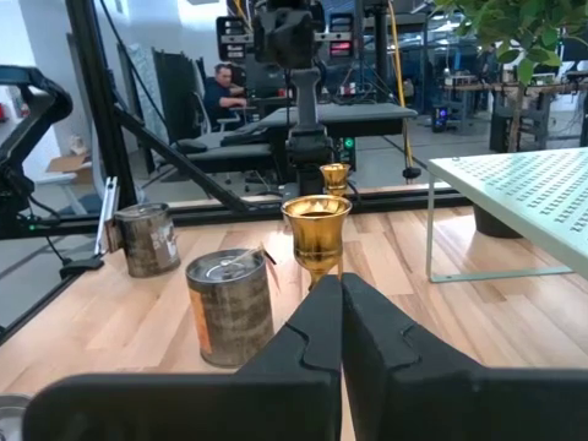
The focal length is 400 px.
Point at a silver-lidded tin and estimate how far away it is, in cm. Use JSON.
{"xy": [227, 273], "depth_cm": 35.1}
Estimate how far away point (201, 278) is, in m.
0.346
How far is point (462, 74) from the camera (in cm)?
490.3
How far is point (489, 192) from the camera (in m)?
0.321
